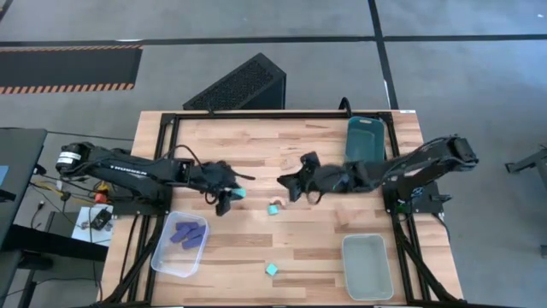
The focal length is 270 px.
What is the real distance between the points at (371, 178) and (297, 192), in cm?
18.8
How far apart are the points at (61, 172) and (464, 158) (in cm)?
100.1
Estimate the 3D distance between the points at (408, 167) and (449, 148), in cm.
13.6
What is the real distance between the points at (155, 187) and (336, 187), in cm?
60.7
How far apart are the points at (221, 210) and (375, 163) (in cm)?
45.3
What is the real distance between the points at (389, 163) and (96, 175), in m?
0.793
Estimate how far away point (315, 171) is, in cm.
73.2
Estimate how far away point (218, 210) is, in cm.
82.2
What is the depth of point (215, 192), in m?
0.848
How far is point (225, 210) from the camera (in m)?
0.809
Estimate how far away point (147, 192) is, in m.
0.881
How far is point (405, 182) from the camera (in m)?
0.890
